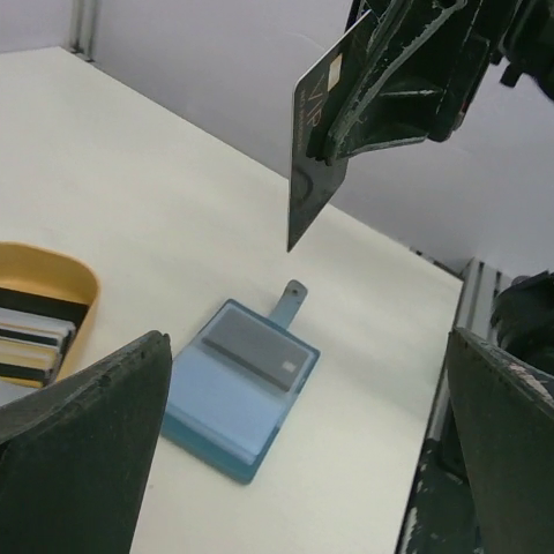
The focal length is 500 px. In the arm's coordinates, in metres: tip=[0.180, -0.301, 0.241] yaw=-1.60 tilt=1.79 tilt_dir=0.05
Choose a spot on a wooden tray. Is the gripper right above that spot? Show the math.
Wooden tray: at (15, 266)
Spot straight below the gripper: below the picture
Offset right in the picture ≈ -0.178 m
Offset up in the picture ≈ 0.211 m
Picture right, in the arm's axes = (cos(yaw), sin(yaw)) = (cos(-1.60), sin(-1.60)) = (-0.029, -1.000)
Picture up, in the arm's axes = (-sin(yaw), cos(yaw)) = (1.000, -0.029)
Move = offset right × picture right + offset up × picture up = -0.178 × (-0.029, -1.000) + 0.211 × (1.000, -0.029) = (0.216, 0.172) m
Target = tip + move = (0.180, -0.301) + (0.216, 0.172) = (0.396, -0.129) m
Distance to move = √(0.216² + 0.172²) = 0.276 m
Lined up (within 0.02 m)? 0.276 ≥ 0.02, so no
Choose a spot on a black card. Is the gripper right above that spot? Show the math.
Black card: at (328, 81)
Spot straight below the gripper: below the picture
Offset right in the picture ≈ -0.010 m
Offset up in the picture ≈ 0.088 m
Picture right, in the arm's axes = (cos(yaw), sin(yaw)) = (cos(-1.60), sin(-1.60)) = (-0.029, -1.000)
Picture up, in the arm's axes = (-sin(yaw), cos(yaw)) = (1.000, -0.029)
Move = offset right × picture right + offset up × picture up = -0.010 × (-0.029, -1.000) + 0.088 × (1.000, -0.029) = (0.088, 0.007) m
Target = tip + move = (0.180, -0.301) + (0.088, 0.007) = (0.268, -0.294) m
Distance to move = √(0.088² + 0.007²) = 0.088 m
Lined up (within 0.02 m)? 0.088 ≥ 0.02, so no
